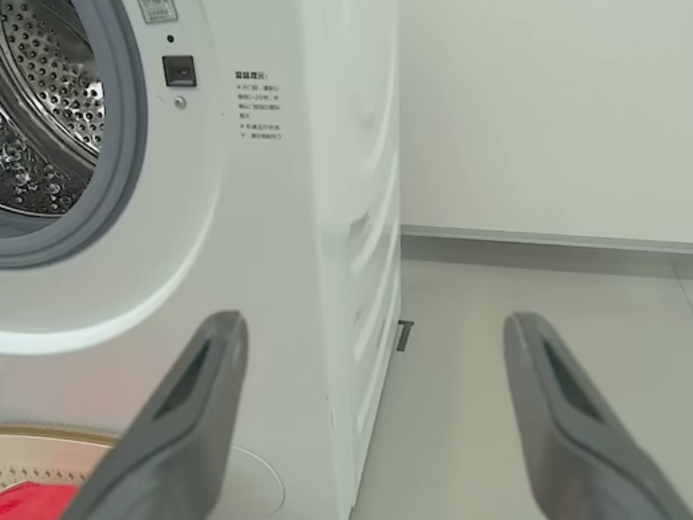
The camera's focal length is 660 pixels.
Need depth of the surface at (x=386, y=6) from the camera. around 73.1 centimeters
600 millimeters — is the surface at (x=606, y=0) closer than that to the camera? no
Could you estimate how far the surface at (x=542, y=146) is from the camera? around 102.5 centimeters
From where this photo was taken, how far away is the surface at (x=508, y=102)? around 100.7 centimeters
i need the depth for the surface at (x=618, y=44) around 94.1 centimeters
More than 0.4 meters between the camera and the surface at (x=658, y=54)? yes
